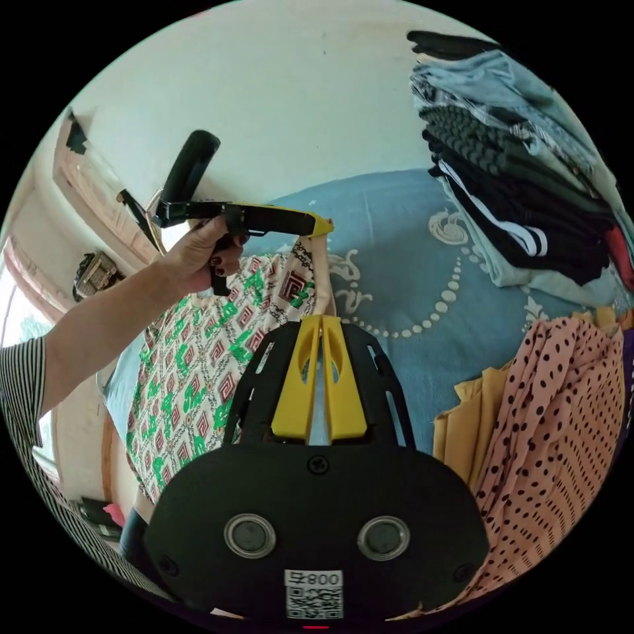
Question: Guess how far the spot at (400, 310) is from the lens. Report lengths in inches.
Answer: 8.3 inches.

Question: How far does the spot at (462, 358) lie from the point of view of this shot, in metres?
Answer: 0.157 metres.

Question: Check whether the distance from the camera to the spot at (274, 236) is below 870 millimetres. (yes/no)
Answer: Yes.

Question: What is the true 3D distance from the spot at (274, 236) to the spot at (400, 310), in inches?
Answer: 13.5 inches.

